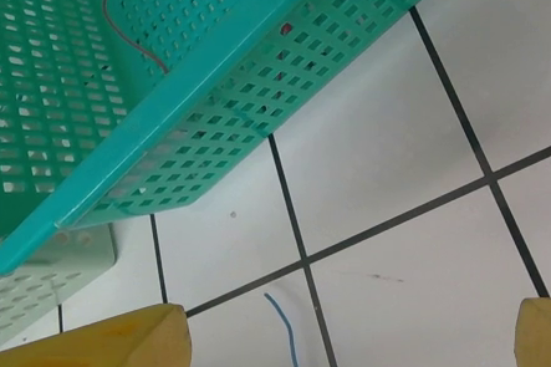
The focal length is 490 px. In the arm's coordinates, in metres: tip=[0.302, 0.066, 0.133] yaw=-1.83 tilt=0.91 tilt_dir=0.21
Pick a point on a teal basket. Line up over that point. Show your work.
Teal basket: at (254, 78)
Spot straight below the gripper: (506, 314)
Offset right in the picture ≈ -0.076 m
Offset up in the picture ≈ 0.095 m
Picture right, in the arm's axes = (cos(yaw), sin(yaw)) = (cos(-1.83), sin(-1.83)) = (-0.256, -0.967)
Picture up, in the arm's axes = (-sin(yaw), cos(yaw)) = (0.967, -0.256)
Move = offset right · picture right + offset up · picture up = -0.076 · (-0.256, -0.967) + 0.095 · (0.967, -0.256) = (0.111, 0.049) m
New position = tip + move = (0.302, 0.066) + (0.111, 0.049) = (0.413, 0.115) m
Distance to move = √(0.111² + 0.049²) = 0.121 m
Lined up to begin with (within 0.02 m)? 0.121 ≥ 0.02, so no
